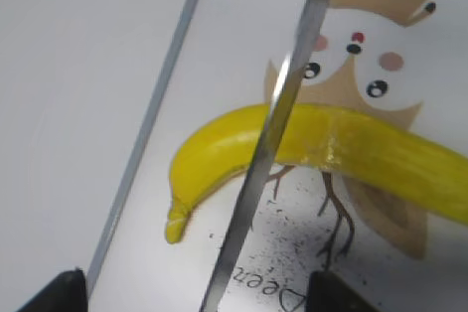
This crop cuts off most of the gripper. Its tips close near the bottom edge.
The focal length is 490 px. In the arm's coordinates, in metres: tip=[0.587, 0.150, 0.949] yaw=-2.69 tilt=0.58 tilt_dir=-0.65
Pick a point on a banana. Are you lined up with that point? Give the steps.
Banana: pixel (345, 141)
Spot straight below the gripper: (274, 279)
Gap right in the picture ≈ 0.040 m
Gap up in the picture ≈ 0.072 m
Picture right, in the arm's axes = (cos(yaw), sin(yaw)) = (cos(-2.69), sin(-2.69)) = (-0.900, -0.436)
Picture up, in the arm's axes = (-sin(yaw), cos(yaw)) = (0.436, -0.900)
Move = gap right · picture right + gap up · picture up = 0.040 · (-0.900, -0.436) + 0.072 · (0.436, -0.900) = (-0.005, -0.082) m
New position = tip + move = (0.587, 0.150) + (-0.005, -0.082) = (0.582, 0.068) m
Length of the move = √((-0.005)² + (-0.082)²) = 0.082 m
Lined up (within 0.02 m)? 0.082 ≥ 0.02, so no
